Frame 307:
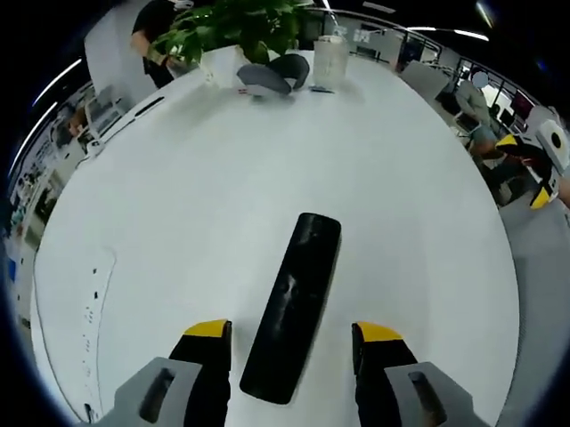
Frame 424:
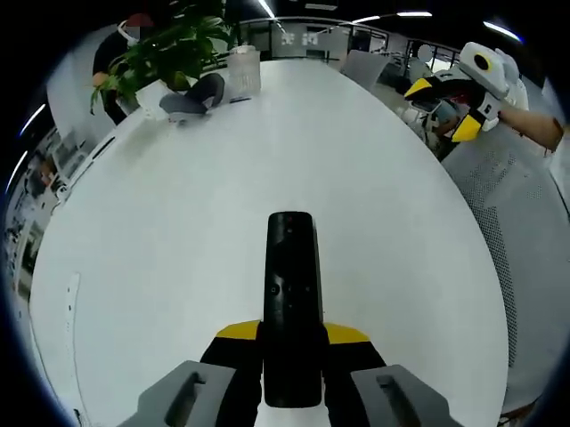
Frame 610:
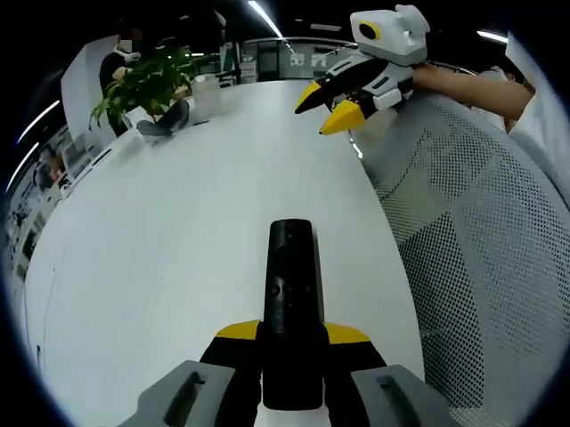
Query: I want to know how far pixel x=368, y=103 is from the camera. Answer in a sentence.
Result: As far as I can tell, pixel x=368, y=103 is 14.5 centimetres from the camera.
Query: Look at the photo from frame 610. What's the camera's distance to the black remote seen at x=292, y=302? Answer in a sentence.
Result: The depth of the black remote seen at x=292, y=302 is 11.1 centimetres.
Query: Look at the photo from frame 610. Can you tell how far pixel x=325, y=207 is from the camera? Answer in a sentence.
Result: As far as I can tell, pixel x=325, y=207 is 20.1 centimetres from the camera.
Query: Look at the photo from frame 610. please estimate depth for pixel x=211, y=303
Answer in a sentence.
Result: The image puts pixel x=211, y=303 at a depth of 13.4 centimetres.
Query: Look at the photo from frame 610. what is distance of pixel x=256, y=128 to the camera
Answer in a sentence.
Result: Looking through the camera, pixel x=256, y=128 is about 35.8 centimetres away.
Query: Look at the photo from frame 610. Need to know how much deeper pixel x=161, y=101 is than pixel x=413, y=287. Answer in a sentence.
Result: Depth-wise, pixel x=161, y=101 exceeds pixel x=413, y=287 by 19.1 centimetres.
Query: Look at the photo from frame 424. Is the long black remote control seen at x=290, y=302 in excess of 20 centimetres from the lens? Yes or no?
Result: no
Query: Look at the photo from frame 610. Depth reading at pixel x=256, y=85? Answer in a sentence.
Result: Pixel x=256, y=85 lies at roughly 91.3 centimetres from the camera.
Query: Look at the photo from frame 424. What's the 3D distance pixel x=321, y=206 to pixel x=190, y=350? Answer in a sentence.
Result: The straight-line distance between pixel x=321, y=206 and pixel x=190, y=350 is 17.4 centimetres.
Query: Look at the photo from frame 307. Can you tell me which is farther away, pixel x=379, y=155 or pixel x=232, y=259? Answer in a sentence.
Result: Of pixel x=379, y=155 and pixel x=232, y=259, the one with the larger depth is pixel x=379, y=155.
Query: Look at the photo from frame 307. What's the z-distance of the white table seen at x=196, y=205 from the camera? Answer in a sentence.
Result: Along the camera's viewing axis, the white table seen at x=196, y=205 is 17.7 centimetres out.
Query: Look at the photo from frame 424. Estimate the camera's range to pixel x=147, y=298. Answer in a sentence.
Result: The depth of pixel x=147, y=298 is 12.7 centimetres.
